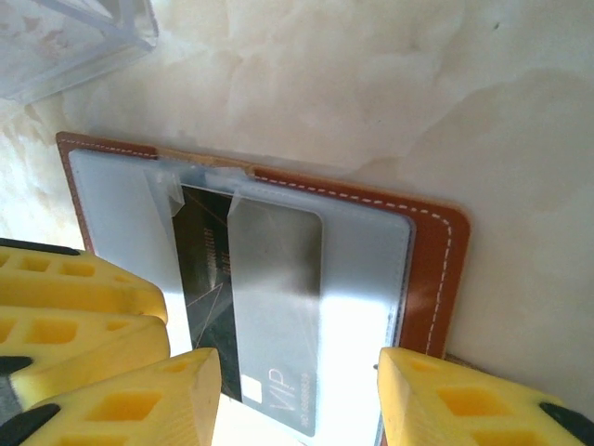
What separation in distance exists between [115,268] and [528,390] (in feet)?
0.394

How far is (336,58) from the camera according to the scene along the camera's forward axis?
82mm

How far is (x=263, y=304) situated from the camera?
11.5 centimetres

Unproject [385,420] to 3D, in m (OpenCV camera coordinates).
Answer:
(0.021, 0.046, 0.086)

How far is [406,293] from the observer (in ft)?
0.293

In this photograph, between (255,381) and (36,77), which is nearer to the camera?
(255,381)

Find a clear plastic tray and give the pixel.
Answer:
(75, 38)

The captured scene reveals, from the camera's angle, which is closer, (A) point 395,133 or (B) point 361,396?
(A) point 395,133

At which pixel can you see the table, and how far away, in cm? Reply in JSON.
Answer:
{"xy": [371, 84], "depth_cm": 8.0}

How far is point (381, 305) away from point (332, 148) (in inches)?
1.64

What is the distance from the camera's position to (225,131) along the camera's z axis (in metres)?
0.108

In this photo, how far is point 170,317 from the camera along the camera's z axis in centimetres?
14.9

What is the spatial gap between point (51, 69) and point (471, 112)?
156 mm

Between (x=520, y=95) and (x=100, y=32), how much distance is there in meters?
0.125

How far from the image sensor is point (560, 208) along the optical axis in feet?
0.228

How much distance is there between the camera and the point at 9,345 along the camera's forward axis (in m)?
0.079

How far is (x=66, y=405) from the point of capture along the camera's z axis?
0.063 m

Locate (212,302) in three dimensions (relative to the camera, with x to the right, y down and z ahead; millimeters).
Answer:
(-30, 26, 128)
